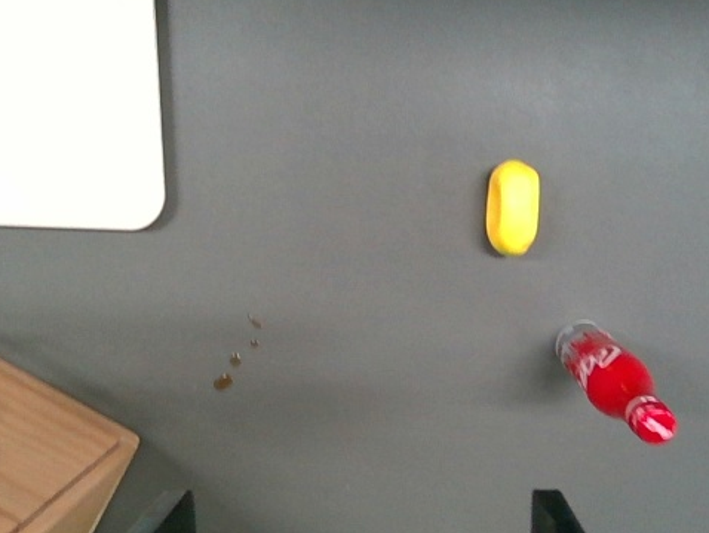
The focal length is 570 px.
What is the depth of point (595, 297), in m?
0.549
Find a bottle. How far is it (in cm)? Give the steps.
Location: (614, 379)
Endpoints: (595, 406), (640, 360)
Size in pixels = √((640 - 595)² + (406 - 360)²) = 64 px
Physical size ≈ 5.0 cm
Depth = focal length × physical size / size in pixels = 570 × 5.0 / 64 = 44.5 cm
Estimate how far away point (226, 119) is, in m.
0.520
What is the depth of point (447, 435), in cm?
58.4
